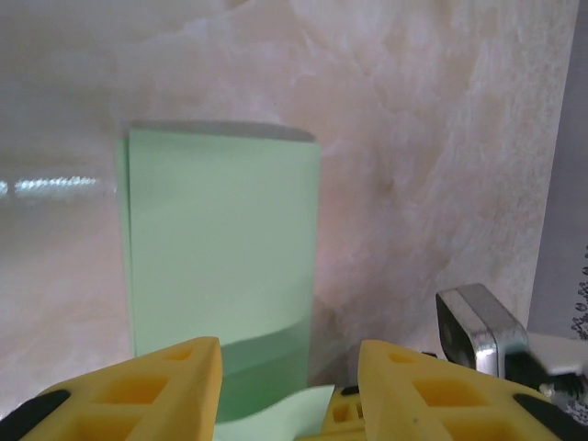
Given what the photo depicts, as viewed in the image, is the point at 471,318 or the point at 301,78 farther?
the point at 301,78

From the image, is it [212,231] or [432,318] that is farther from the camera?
[432,318]

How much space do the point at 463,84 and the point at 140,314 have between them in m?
0.28

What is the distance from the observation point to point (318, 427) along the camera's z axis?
174mm

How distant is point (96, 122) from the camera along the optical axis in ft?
0.39

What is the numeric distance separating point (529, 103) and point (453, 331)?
1.128 ft

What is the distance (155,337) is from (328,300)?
0.338 feet

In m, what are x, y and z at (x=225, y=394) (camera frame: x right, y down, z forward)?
(-0.030, 0.082, 0.173)

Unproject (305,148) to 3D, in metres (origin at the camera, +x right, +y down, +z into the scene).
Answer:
(0.009, -0.038, 0.181)

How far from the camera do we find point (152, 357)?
0.08 meters

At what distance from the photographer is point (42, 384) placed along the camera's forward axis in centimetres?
12.0

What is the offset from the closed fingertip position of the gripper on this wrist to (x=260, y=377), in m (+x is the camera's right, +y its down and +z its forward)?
(-0.015, 0.045, 0.093)

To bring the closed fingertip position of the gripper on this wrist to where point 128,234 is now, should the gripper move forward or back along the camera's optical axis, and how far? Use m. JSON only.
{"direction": "forward", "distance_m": 0.037}

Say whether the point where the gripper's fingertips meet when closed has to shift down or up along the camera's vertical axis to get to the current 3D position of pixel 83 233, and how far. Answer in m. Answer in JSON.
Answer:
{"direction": "up", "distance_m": 0.031}

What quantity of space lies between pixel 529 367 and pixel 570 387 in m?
0.01

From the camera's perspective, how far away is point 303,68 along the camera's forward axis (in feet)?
0.56

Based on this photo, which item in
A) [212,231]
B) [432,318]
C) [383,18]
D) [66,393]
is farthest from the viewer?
[432,318]

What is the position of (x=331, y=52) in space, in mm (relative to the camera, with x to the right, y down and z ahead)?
(22, -86, 181)

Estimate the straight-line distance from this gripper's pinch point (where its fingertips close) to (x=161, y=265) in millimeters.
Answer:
71

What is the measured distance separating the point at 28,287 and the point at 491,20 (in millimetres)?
359

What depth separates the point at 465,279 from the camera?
345mm

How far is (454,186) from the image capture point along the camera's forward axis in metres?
0.30

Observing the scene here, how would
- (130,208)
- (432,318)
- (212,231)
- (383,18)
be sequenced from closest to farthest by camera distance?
1. (130,208)
2. (212,231)
3. (383,18)
4. (432,318)

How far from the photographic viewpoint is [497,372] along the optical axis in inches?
5.14

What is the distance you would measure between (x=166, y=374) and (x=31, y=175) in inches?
3.13

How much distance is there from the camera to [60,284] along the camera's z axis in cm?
11.9

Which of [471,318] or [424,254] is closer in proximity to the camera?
[471,318]
